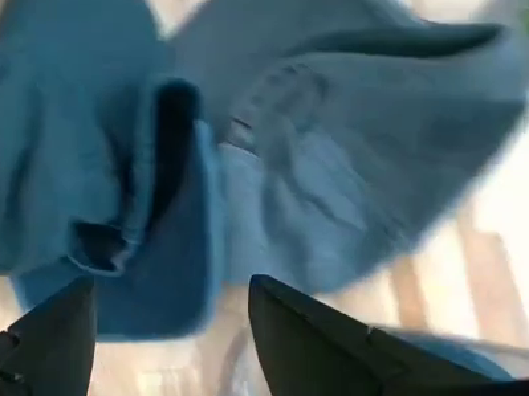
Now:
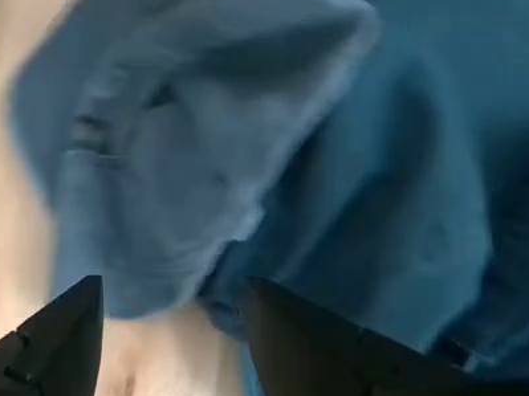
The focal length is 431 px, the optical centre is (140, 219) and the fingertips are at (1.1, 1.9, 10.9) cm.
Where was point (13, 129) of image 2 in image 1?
out of view
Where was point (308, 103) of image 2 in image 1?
out of view
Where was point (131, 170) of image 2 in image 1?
out of view
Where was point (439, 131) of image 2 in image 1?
[44, 112]
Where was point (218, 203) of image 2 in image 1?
out of view
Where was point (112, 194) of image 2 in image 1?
out of view
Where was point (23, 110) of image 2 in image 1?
out of view
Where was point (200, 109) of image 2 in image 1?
out of view
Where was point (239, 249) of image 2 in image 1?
out of view
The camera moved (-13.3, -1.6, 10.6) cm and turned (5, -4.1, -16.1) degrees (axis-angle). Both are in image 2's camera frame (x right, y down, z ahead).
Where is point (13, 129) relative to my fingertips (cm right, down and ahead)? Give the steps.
Same point in image 1: out of view, so can't triangulate
Depth by eye ≈ 29.2 cm
Right of the camera = (x − centre x) × depth / focal length = (13 − 140) × 29.2 / 431 = -8.6 cm
Down from the camera = (y − centre y) × depth / focal length = (129 − 219) × 29.2 / 431 = -6.1 cm
Offset = (right, down, depth) − fingertips = (-8.6, -6.1, 29.2) − (1.1, 1.9, 10.9) = (-9.7, -8.0, 18.3) cm
Between the fingers? no
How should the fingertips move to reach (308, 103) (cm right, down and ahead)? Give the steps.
Same point in image 1: out of view, so can't triangulate
Depth by eye ≈ 16.3 cm
Right of the camera = (x − centre x) × depth / focal length = (308 − 140) × 16.3 / 431 = 6.4 cm
Down from the camera = (y − centre y) × depth / focal length = (103 − 219) × 16.3 / 431 = -4.4 cm
Offset = (right, down, depth) − fingertips = (6.4, -4.4, 16.3) − (1.1, 1.9, 10.9) = (5.3, -6.3, 5.4) cm
Between the fingers? no
